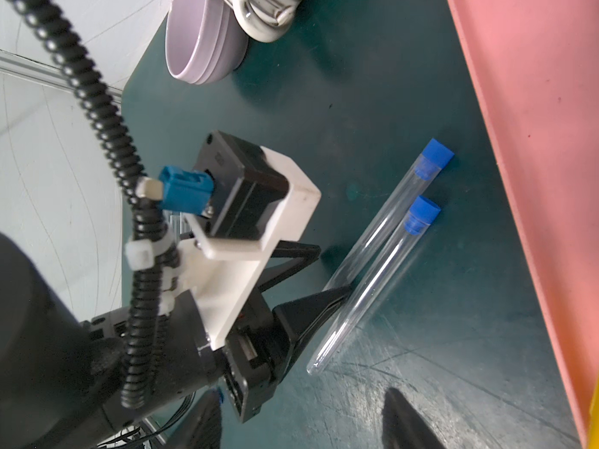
side-to-side offset of the pink tray at (582, 137) from fingertips
A: left by 5.1 inches
B: right by 5.1 inches
B
Looking down the gripper's axis, how far ahead of the tips is the blue stopper at (436, 155)?
A: 4.6 inches
B: 2.3 inches
C: 9.2 inches
A
Can you confirm the blue stopper at (436, 155) lies to the right of the end effector?
A: No
B: Yes
B
how far till the fingertips are even with the pink tray at (582, 137)
A: 5.9 inches
B: 3.0 inches
B
